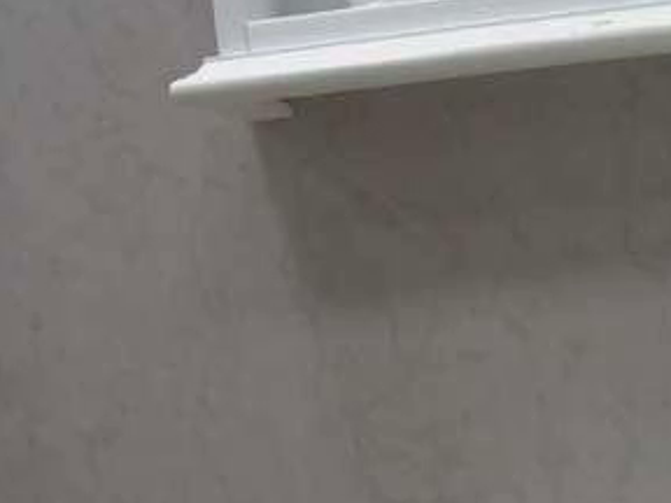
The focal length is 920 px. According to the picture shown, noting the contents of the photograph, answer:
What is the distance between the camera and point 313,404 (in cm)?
62.6

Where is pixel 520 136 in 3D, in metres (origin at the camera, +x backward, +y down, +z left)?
(-0.582, -0.073, -0.118)

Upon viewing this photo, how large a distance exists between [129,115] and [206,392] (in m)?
0.195

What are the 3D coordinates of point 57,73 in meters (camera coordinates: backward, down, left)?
(-0.655, -0.118, 0.186)

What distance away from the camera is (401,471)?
0.614 metres

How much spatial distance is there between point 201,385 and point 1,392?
152 millimetres

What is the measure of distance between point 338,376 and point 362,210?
11.3cm

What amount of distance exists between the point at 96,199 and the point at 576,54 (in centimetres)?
34.7

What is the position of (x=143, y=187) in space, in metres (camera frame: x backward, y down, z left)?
(-0.645, -0.042, 0.128)

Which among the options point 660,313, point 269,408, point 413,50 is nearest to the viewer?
point 413,50

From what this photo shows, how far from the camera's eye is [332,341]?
62.0cm

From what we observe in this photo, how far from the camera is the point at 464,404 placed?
1.971ft

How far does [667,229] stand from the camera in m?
0.564

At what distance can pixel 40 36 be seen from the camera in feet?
2.155

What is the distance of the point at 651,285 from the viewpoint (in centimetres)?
56.8

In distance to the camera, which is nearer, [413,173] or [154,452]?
[413,173]

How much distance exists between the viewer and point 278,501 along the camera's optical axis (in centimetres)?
63.6

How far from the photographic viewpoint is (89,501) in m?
0.671

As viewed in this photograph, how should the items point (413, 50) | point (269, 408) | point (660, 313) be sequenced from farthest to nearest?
1. point (269, 408)
2. point (660, 313)
3. point (413, 50)

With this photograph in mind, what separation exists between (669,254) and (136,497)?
40.8 centimetres

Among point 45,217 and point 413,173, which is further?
point 45,217

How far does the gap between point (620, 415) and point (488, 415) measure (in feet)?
0.287

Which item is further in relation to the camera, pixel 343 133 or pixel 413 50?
pixel 343 133
